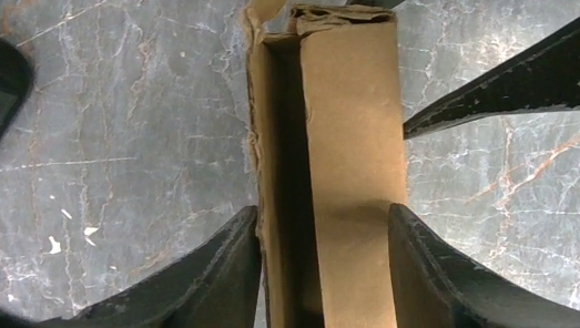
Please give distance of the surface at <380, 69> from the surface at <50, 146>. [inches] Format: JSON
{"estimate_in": 9.1}
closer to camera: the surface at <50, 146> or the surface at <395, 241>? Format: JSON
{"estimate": "surface at <395, 241>"}
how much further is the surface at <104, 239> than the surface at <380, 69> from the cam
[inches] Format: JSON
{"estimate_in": 6.3}
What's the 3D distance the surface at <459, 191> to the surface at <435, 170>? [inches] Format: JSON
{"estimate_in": 0.8}
